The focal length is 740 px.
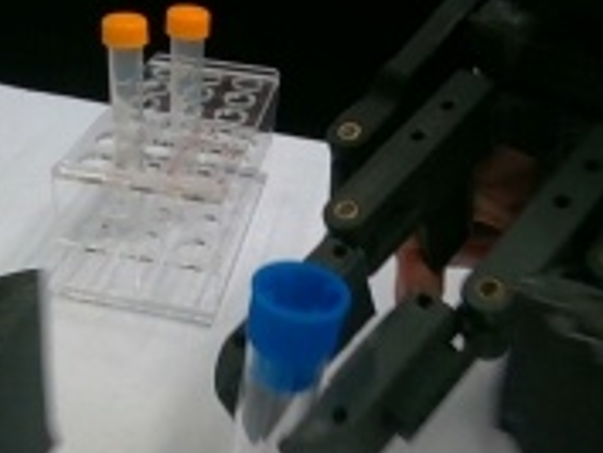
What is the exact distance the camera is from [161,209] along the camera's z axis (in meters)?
0.358

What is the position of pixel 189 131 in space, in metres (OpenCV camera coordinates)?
(-0.058, -0.048, 0.380)

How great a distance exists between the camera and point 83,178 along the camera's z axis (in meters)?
0.327

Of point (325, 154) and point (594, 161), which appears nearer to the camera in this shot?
point (594, 161)

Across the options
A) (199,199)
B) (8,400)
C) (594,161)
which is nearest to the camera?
(8,400)

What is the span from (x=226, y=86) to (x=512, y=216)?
0.262 metres

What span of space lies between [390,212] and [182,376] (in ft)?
0.603

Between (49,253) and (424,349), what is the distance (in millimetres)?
298

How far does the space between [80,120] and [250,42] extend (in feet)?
1.594

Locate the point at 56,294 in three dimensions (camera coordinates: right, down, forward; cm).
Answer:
(-12.4, 3.4, 36.1)

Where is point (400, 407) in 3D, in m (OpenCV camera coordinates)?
(0.018, 0.034, 0.140)

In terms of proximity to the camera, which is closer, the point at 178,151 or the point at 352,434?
the point at 352,434

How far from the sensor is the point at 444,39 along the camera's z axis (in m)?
0.187

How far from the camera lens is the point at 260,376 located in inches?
5.07

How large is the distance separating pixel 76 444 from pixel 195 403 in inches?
2.14

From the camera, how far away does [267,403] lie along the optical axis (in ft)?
0.434

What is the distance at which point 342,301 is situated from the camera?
0.125 m

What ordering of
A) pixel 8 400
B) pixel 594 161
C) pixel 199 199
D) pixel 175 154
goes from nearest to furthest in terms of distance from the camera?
pixel 8 400 < pixel 594 161 < pixel 199 199 < pixel 175 154

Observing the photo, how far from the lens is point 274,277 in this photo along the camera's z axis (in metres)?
0.127

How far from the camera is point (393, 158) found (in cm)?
17.3

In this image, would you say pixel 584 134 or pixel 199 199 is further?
pixel 199 199

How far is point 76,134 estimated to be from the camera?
20.27 inches

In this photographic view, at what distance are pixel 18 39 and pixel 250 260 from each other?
889mm
